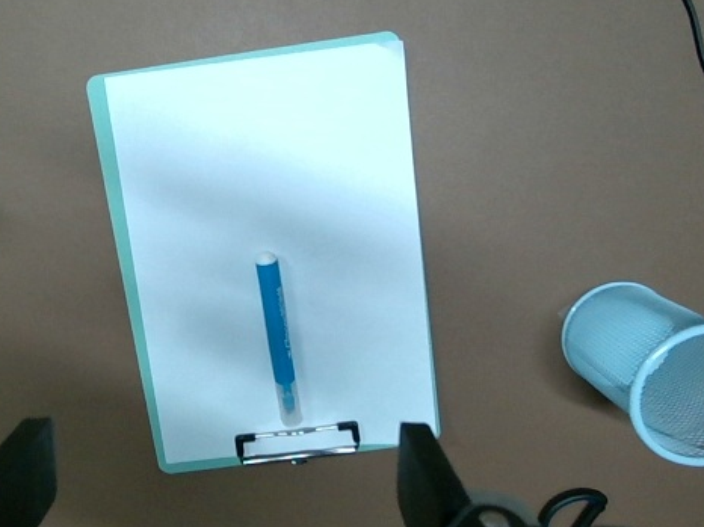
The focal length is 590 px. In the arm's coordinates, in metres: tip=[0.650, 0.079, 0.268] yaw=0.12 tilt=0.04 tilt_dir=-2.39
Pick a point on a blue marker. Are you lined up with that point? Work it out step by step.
Blue marker: at (269, 274)
Spot straight below the gripper: (263, 258)
Offset right in the picture ~ 0.004 m
Offset up in the picture ~ -0.011 m
Picture right, in the arm's axes = (cos(yaw), sin(yaw)) = (cos(0.12), sin(0.12)) = (0.993, 0.120)
Picture up, in the arm's axes = (-sin(yaw), cos(yaw)) = (-0.120, 0.993)
Move = offset right * picture right + offset up * picture up = 0.004 * (0.993, 0.120) + (-0.011) * (-0.120, 0.993) = (0.005, -0.010) m
New position = tip + move = (0.650, 0.079) + (0.005, -0.010) = (0.655, 0.069) m
Distance to move = sqrt(0.005**2 + (-0.010)**2) = 0.011 m
Lined up (within 0.02 m)? 0.011 < 0.02, so yes
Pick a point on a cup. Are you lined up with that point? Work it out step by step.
Cup: at (671, 366)
Spot straight below the gripper: (263, 258)
Offset right in the picture ~ 0.294 m
Offset up in the picture ~ -0.080 m
Picture right, in the arm's axes = (cos(yaw), sin(yaw)) = (cos(0.12), sin(0.12)) = (0.993, 0.120)
Picture up, in the arm's axes = (-sin(yaw), cos(yaw)) = (-0.120, 0.993)
Move = offset right * picture right + offset up * picture up = 0.294 * (0.993, 0.120) + (-0.080) * (-0.120, 0.993) = (0.302, -0.044) m
New position = tip + move = (0.650, 0.079) + (0.302, -0.044) = (0.952, 0.035) m
Distance to move = sqrt(0.302**2 + (-0.044)**2) = 0.305 m
Lined up (within 0.02 m)? 0.305 >= 0.02, so no
